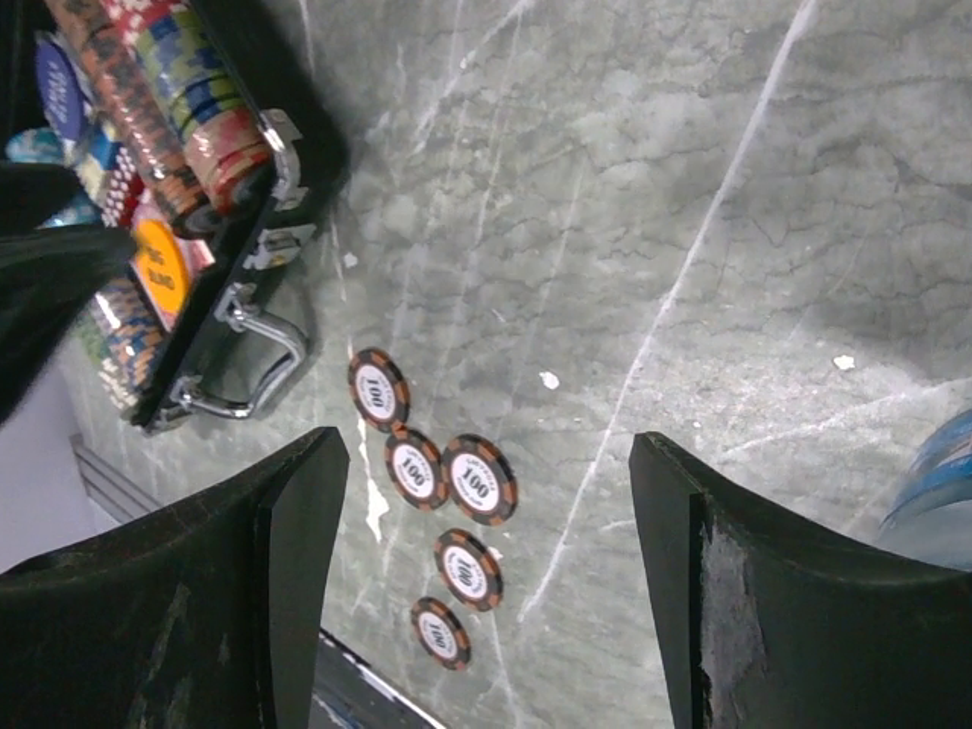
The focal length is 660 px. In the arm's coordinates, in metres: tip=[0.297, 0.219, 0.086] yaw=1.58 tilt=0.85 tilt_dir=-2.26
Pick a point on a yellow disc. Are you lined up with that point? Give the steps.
Yellow disc: pixel (158, 258)
Going straight down, the gripper lands at: (657, 355)
Offset right in the picture ≈ -0.261 m
Offset up in the picture ≈ 0.001 m
Picture right, in the arm's axes = (cos(yaw), sin(yaw)) = (cos(1.58), sin(1.58)) = (-0.009, 1.000)
Picture up, in the arm's axes = (-sin(yaw), cos(yaw)) = (-1.000, -0.009)
Move = offset right * picture right + offset up * picture up = -0.261 * (-0.009, 1.000) + 0.001 * (-1.000, -0.009) = (0.001, -0.261) m
New position = tip + move = (0.297, 0.219) + (0.001, -0.261) = (0.298, -0.042) m
Length of the move = sqrt(0.001^2 + (-0.261)^2) = 0.261 m
Lined up (within 0.02 m)? 0.261 >= 0.02, so no
